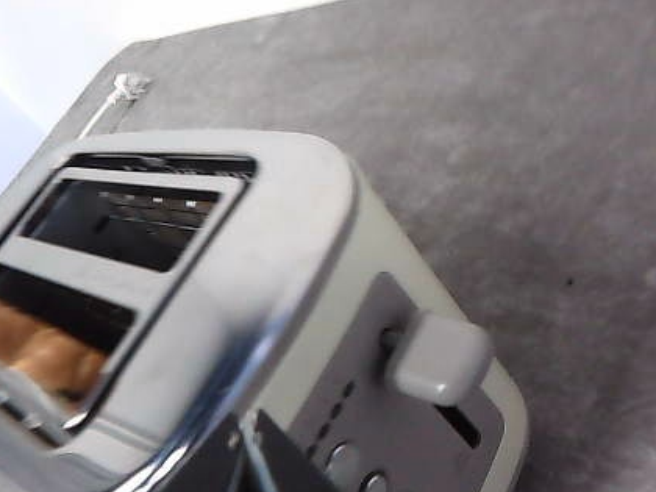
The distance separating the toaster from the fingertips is 10 cm.
